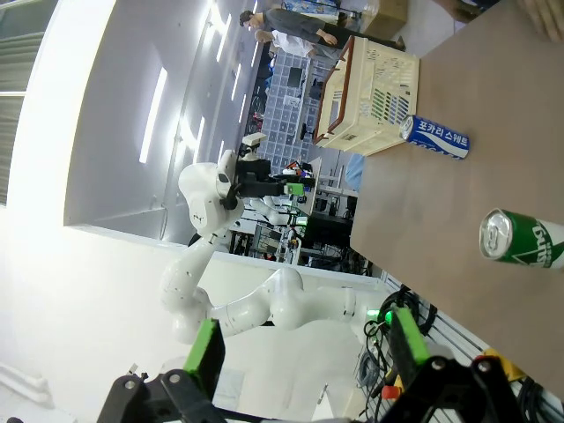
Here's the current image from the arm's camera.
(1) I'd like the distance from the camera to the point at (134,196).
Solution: 296 cm
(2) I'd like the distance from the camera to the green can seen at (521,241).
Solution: 24 cm
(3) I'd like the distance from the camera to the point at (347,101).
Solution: 73 cm
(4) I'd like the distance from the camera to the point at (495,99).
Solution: 42 cm
